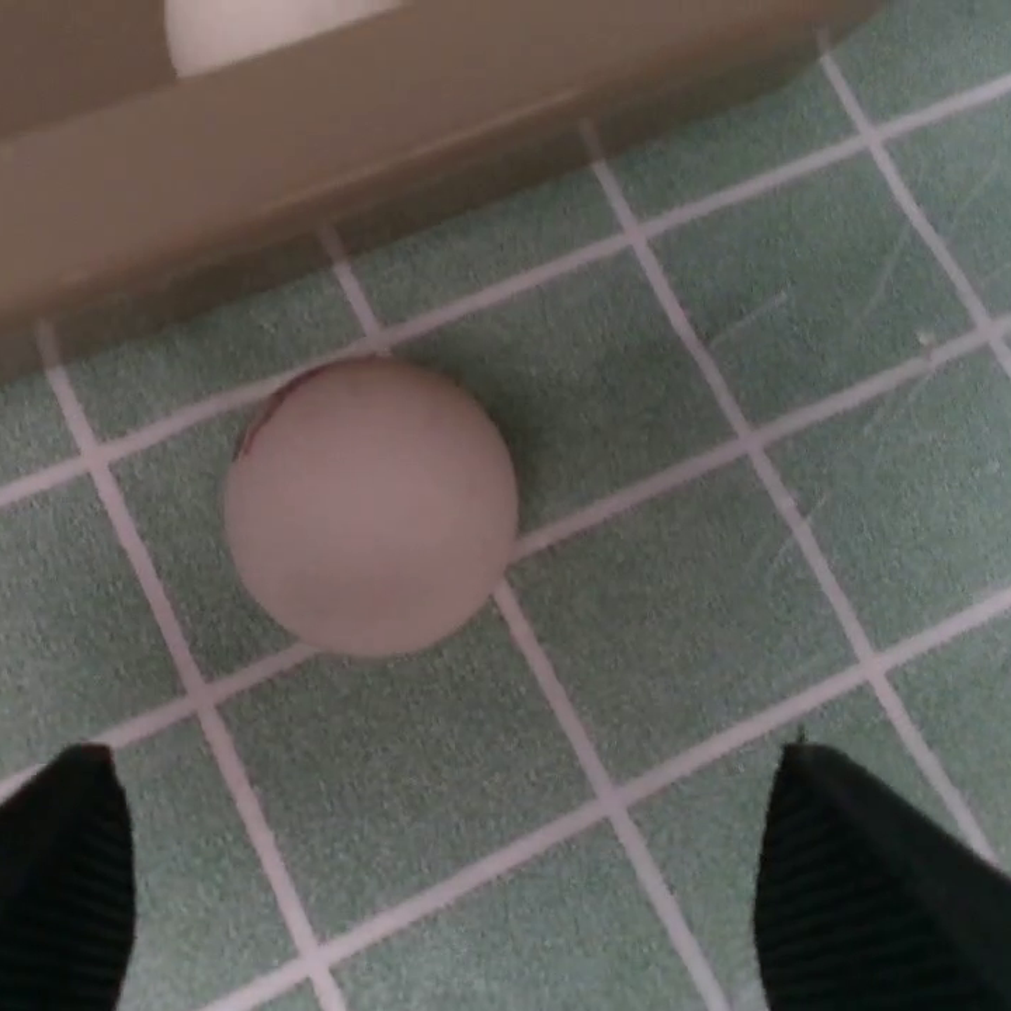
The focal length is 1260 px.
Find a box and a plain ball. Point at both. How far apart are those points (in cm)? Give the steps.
Box: pixel (90, 180), depth ≈ 10.2 cm
Plain ball: pixel (371, 482), depth ≈ 15.7 cm
Difference in the image plane ≈ 3.0 cm
Depth difference = 15.7 - 10.2 = 5.5 cm
Distance = sqrt(difference in the image plane^2 + depth difference^2) = sqrt(3.0^2 + 5.5^2) = 6.3 cm
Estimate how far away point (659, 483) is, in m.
0.200
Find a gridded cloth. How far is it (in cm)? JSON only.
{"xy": [883, 346], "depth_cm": 21.2}
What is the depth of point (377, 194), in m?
0.109
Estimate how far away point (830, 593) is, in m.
0.199
